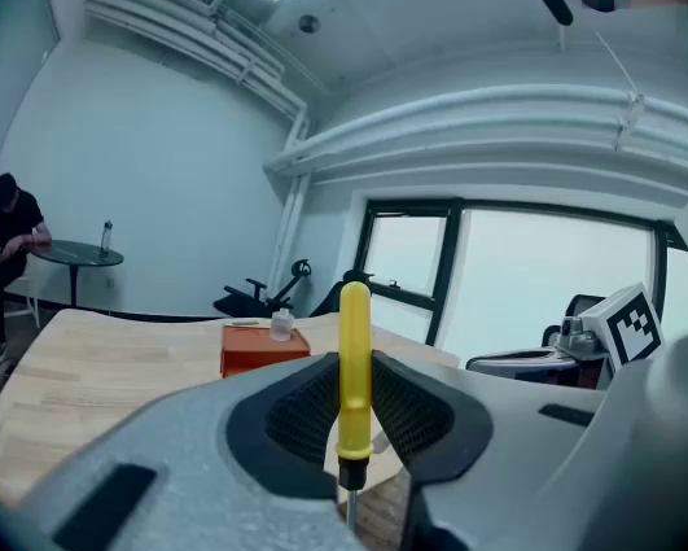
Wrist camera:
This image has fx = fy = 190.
- more distant: the yellow screwdriver @ x=354, y=366 or point x=369, y=75: point x=369, y=75
- farther from camera (point x=518, y=302 vs point x=327, y=261): point x=327, y=261
- camera range to point x=258, y=195 (centimeters): 210
